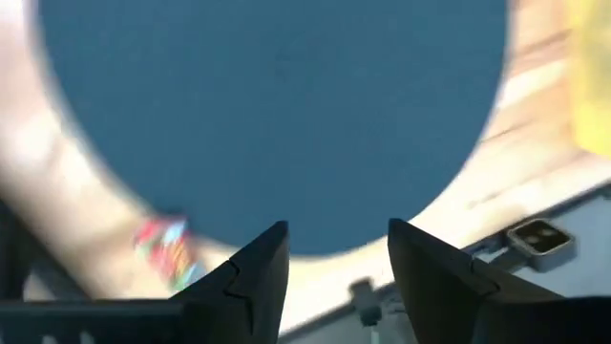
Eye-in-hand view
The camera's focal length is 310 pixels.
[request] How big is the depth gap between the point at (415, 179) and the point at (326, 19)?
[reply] 57 mm
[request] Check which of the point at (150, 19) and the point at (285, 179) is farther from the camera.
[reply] the point at (285, 179)
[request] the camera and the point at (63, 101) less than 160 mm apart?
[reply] no
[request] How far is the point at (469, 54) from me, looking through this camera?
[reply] 268 mm
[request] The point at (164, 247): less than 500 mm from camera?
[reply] yes
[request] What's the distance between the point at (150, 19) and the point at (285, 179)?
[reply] 161 mm
